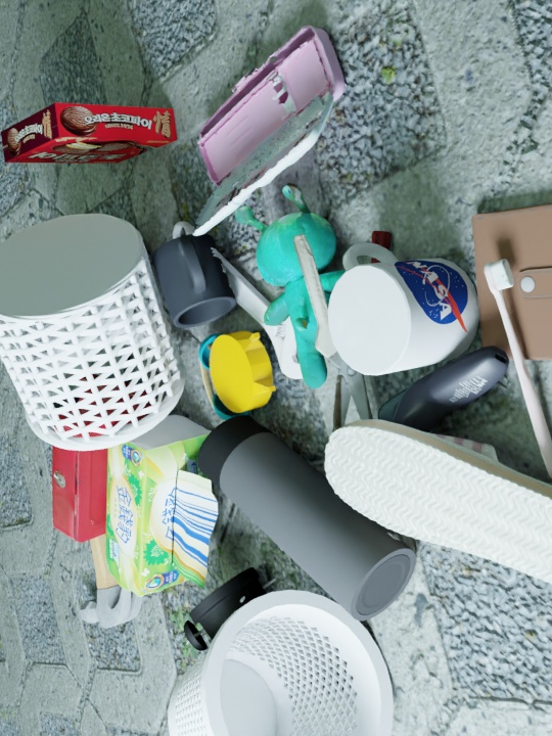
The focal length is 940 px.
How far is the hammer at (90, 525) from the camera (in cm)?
131.3
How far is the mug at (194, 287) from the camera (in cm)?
98.6
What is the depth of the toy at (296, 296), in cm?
89.2
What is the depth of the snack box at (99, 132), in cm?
107.9
